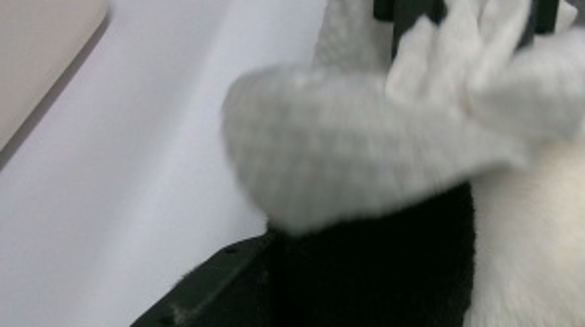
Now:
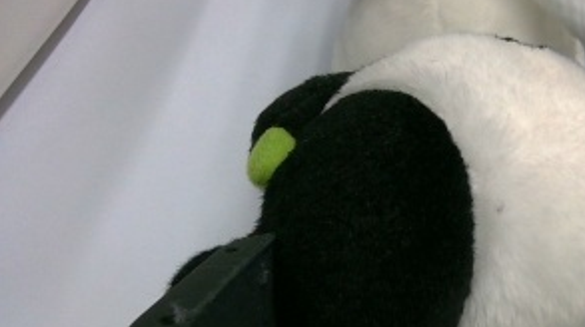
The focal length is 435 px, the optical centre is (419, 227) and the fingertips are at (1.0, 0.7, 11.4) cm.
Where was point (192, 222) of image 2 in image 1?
[208, 241]
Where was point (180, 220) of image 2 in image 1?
[194, 238]
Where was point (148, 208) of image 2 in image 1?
[163, 226]
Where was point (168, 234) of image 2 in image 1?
[183, 251]
